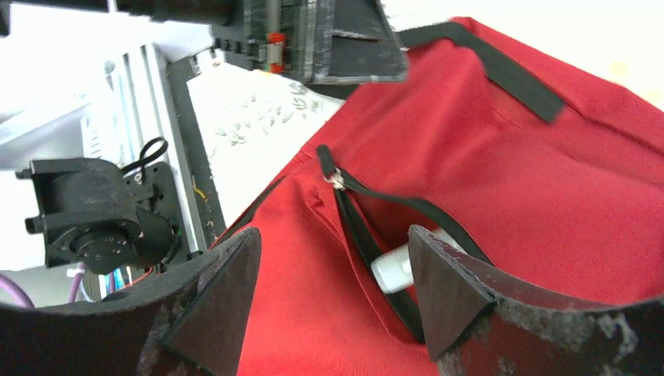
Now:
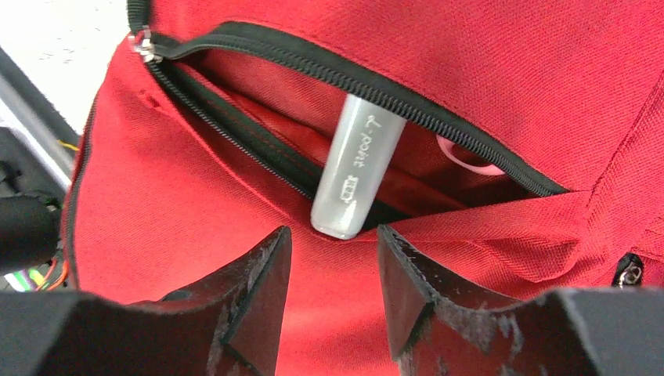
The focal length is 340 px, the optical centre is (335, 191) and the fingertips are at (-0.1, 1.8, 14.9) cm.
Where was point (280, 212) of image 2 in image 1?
[373, 309]
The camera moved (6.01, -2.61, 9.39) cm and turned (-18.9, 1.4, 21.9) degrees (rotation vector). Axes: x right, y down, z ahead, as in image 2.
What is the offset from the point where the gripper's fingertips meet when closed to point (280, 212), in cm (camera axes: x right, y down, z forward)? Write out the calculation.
Same point in image 1: (373, 309)
Lens distortion: small
Without the rotation = (373, 309) rotated by (18.9, -1.4, -21.9) degrees = (382, 175)
Disparity in x = 382 - 280 = 102 px
Pixels from centre = 382 - 335 = 47 px
Depth = (focal length * move right - pixels from centre * move ahead) / disparity = (340 * 6.01 - 47 * 9.39) / 102 = (2043.4 - 441.33) / 102 = 1602.07 / 102 = 15.7 cm
Right of the camera = (x - centre x) * depth / focal length = (280 - 335) * 15.7 / 340 = -2.5 cm
Down from the camera = (y - centre y) * depth / focal length = (212 - 191) * 15.7 / 340 = 1.0 cm
Offset = (right, down, depth) - fingertips = (-2.5, 1.0, 15.7) - (-0.1, 1.8, 14.9) = (-2.4, -0.8, 0.8) cm
If I closed now, would that point be between the fingertips? maybe
